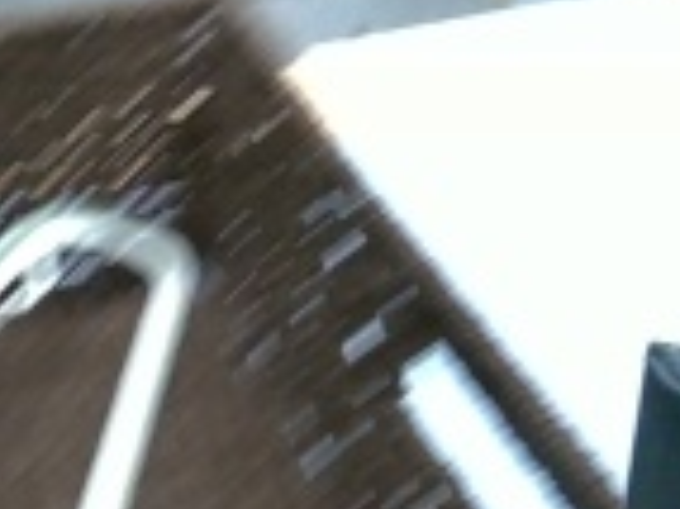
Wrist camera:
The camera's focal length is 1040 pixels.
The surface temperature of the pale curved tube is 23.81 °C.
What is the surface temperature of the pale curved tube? 23.81 °C
the spot at pixel x=368, y=425 vs the spot at pixel x=639, y=116, which is further away
Format: JSON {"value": "spot at pixel x=639, y=116"}
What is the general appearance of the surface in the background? Dark brown with lighter streaks
Please report the distance between the lens and the spot at pixel x=416, y=149. [cm] Format: JSON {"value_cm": 49.5}
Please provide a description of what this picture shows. The blurred picture shows a pale, curved, tube-like object at the left against a dark brown, streaked background, with a large bright white area at the upper right, a pale bar near the bottom and a dark object at the right edge.
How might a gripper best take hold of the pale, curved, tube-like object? It should close gently across the straight section of the tube, once the camera is steady enough to see it clearly.
Is the distance from the camera to the point at x=349, y=325 greater than the distance to the spot at pixel x=268, y=292? Format: JSON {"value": false}
